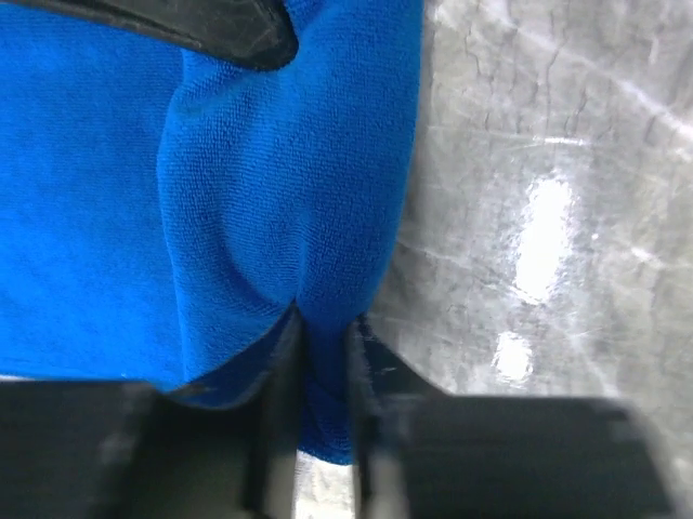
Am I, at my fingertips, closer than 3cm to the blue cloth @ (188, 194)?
no
